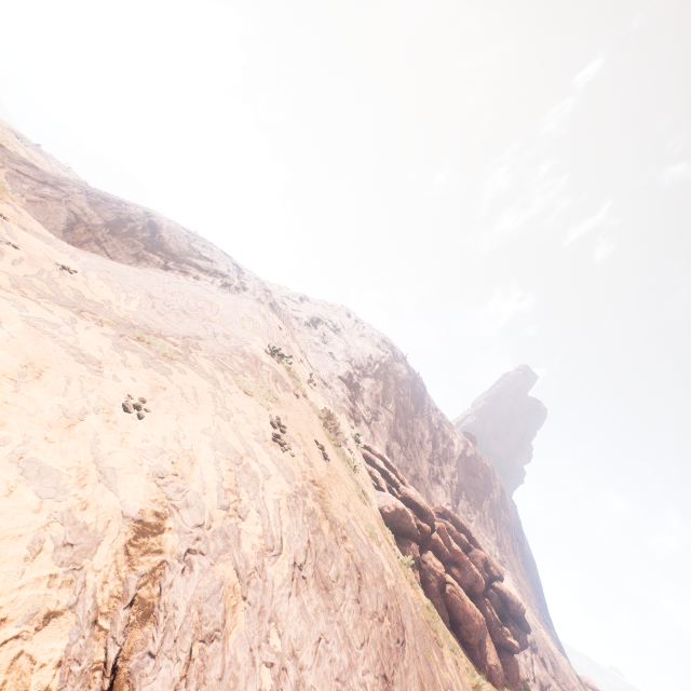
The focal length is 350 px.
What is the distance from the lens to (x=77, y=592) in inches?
114

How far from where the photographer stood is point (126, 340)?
7.54 meters

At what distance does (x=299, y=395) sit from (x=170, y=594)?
1138 centimetres

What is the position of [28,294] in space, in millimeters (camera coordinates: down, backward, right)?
(-1046, -7047, -6463)

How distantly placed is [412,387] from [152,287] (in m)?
38.1

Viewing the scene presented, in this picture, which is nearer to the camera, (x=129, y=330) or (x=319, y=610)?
(x=319, y=610)

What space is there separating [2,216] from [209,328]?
7115mm

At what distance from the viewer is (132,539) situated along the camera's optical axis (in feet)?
11.9

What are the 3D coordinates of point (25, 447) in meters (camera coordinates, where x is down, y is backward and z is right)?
(1.00, -3.37, -3.12)

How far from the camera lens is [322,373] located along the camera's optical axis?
25.7m

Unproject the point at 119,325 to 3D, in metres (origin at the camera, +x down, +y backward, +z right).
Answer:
(-0.50, -8.69, -5.69)

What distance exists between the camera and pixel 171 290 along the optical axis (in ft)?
46.6

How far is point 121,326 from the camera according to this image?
28.5 feet

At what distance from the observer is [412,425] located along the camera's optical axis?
4072cm

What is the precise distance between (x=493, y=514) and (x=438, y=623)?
51.1m

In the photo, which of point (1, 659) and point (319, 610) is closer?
point (1, 659)

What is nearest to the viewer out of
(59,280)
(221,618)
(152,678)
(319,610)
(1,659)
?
(1,659)

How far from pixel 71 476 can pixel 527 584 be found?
6636 centimetres

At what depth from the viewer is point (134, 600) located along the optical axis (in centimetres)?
328

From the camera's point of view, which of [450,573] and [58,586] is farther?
[450,573]

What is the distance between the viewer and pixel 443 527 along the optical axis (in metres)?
17.3

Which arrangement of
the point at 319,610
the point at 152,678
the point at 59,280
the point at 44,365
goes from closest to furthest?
the point at 152,678 → the point at 44,365 → the point at 319,610 → the point at 59,280

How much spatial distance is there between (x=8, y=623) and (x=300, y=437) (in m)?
7.76
